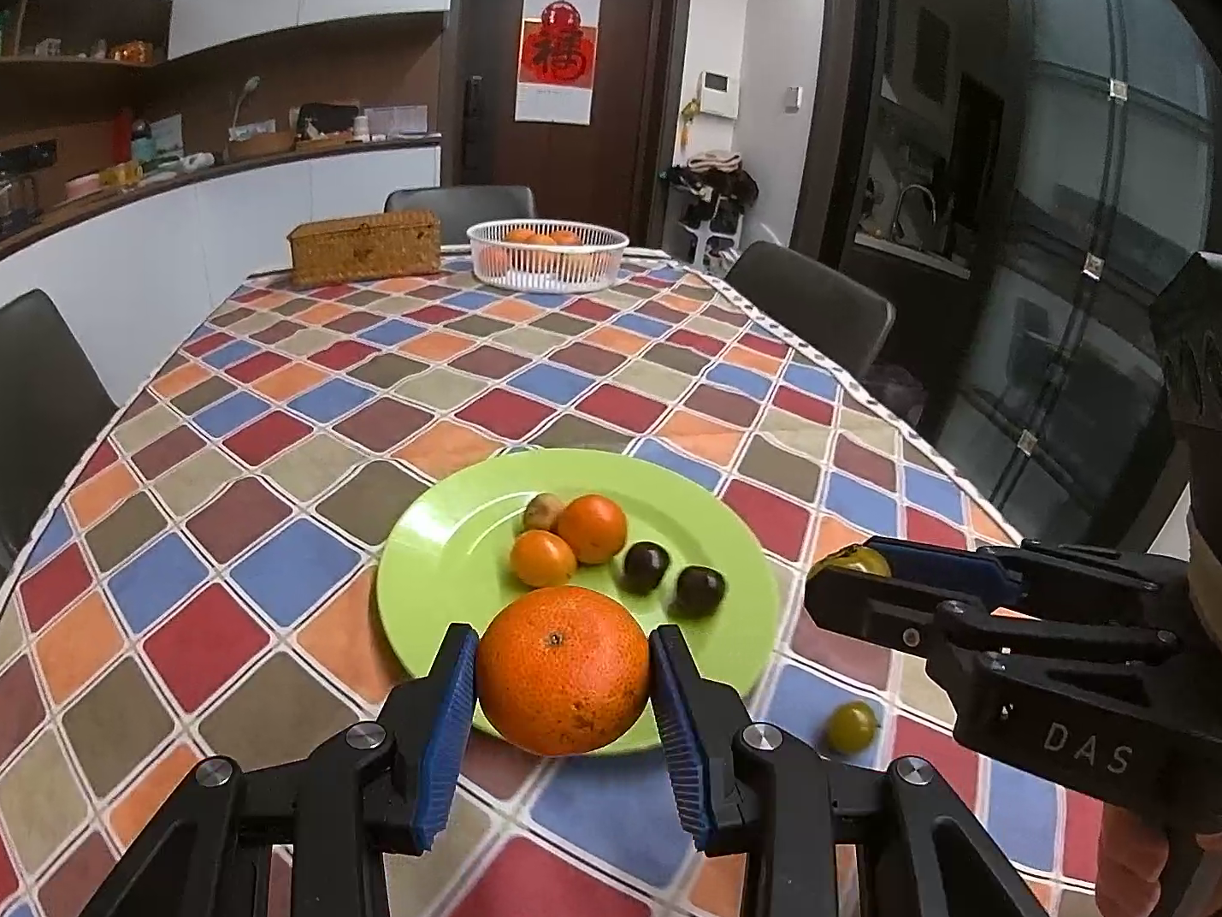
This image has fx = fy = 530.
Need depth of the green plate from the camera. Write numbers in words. Twenty-eight centimetres.
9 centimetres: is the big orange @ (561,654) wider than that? No.
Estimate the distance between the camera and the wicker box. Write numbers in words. Seventy-four centimetres.
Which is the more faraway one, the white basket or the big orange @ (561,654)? The white basket.
